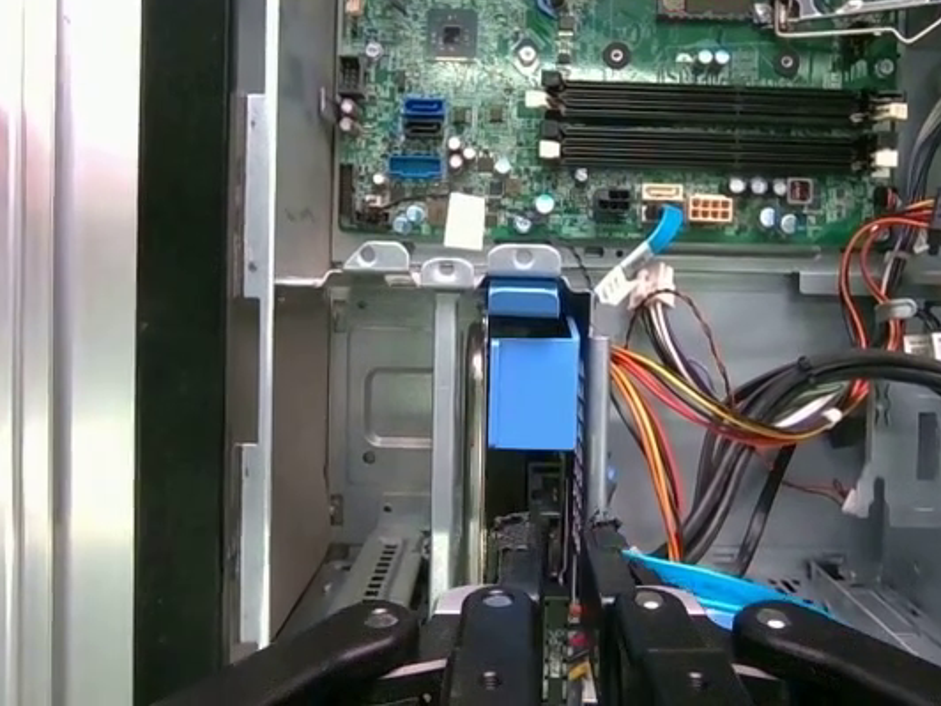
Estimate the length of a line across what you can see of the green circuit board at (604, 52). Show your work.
Physical size ≈ 24.8 cm
Endpoints: (340, 52), (897, 52)
Apparent size = 897 - 340 = 557 px
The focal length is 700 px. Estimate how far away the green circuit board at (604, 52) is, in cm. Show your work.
Depth = focal length · physical size / apparent size = 700 · 24.8 / 557 = 31.2 cm
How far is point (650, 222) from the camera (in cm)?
30.5
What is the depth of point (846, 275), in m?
0.299
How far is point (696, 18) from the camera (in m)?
0.308
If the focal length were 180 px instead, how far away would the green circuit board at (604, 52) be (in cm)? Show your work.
Depth = focal length · physical size / apparent size = 180 · 24.8 / 557 = 8.0 cm
